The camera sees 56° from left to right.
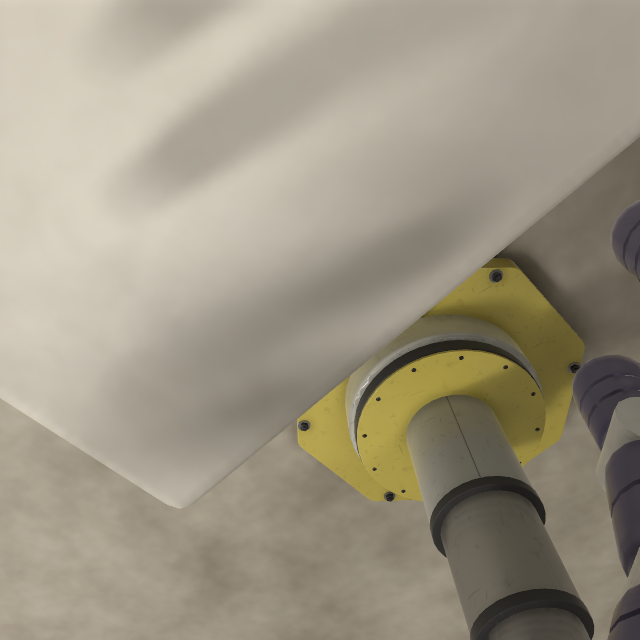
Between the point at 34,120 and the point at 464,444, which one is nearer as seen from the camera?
the point at 34,120

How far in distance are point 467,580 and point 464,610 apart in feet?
0.128

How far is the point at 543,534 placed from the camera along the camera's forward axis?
0.819 meters

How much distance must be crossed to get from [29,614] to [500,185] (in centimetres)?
167.4

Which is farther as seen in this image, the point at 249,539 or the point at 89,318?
the point at 249,539

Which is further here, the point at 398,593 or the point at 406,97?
the point at 398,593

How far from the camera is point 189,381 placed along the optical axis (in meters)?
0.322

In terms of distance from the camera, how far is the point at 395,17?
24.5cm

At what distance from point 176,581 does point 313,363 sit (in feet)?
4.463

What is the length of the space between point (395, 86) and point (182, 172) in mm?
101

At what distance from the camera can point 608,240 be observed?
1116 millimetres

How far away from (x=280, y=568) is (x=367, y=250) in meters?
1.356

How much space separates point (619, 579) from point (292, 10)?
5.729 ft

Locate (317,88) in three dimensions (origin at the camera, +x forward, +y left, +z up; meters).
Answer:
(0.256, 0.001, 0.099)

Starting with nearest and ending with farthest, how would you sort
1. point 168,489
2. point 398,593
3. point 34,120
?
point 34,120 < point 168,489 < point 398,593

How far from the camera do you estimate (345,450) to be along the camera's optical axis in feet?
4.120

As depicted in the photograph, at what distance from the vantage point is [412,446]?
3.442ft

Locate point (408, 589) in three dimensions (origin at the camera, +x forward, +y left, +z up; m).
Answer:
(1.542, -0.228, -0.693)

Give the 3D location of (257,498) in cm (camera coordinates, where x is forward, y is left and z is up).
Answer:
(136.6, 14.2, -40.7)

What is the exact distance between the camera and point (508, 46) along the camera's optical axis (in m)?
0.253

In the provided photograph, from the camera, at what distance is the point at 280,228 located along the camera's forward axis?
0.933ft

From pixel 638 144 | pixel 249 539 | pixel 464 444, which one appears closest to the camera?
pixel 464 444

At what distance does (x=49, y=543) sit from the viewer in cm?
139.4
